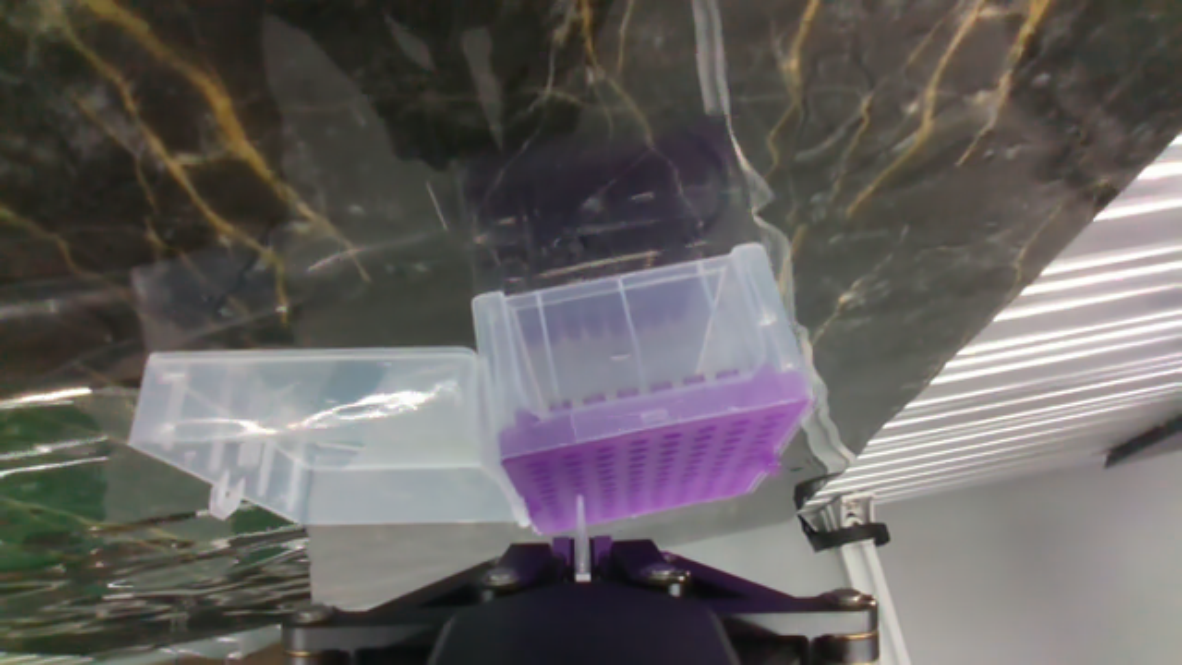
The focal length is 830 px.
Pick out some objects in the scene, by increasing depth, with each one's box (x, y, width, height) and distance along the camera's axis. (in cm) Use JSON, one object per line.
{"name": "purple pipette tip box", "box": [473, 244, 340, 290], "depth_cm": 21.2}
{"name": "black metal clamp", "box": [800, 495, 90, 57], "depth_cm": 69.5}

